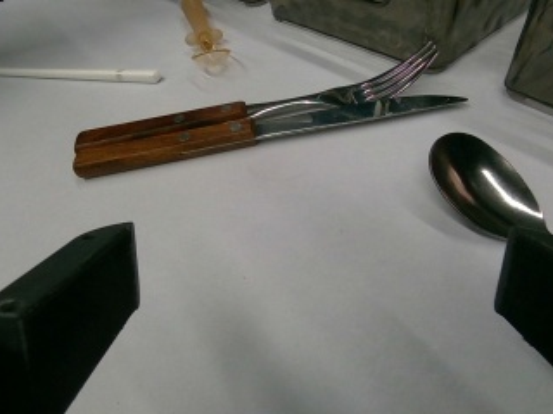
Need depth of the spot at (508, 75) from the camera. -> About 18.4 cm.
Estimate the distance between the camera and the spot at (125, 30). -> Roughly 32.5 cm from the viewpoint.
Estimate the true distance between the spot at (360, 145) and the spot at (102, 69). -> roughly 21.4 cm
